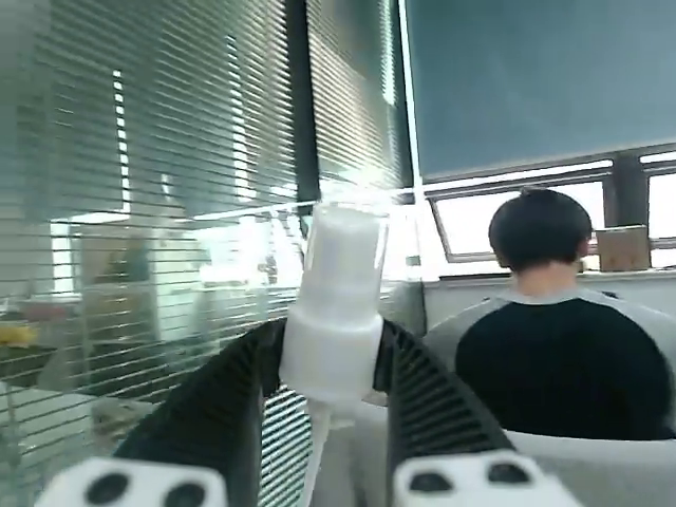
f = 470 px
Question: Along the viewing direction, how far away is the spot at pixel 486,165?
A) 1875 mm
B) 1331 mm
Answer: A

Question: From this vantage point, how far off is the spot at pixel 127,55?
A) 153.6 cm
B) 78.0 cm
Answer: B

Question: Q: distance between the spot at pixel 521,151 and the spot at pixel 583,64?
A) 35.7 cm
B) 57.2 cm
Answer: A

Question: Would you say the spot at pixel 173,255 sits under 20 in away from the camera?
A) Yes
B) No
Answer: B

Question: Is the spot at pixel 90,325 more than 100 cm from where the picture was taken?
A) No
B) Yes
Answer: A

